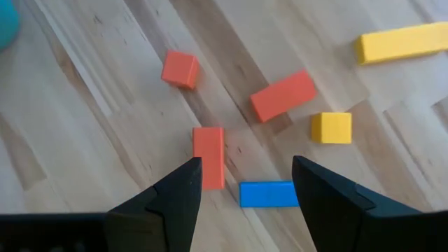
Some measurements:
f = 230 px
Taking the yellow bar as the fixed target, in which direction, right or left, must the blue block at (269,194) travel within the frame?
Right

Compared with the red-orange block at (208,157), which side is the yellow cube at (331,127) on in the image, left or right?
Right

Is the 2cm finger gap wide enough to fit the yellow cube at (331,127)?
No

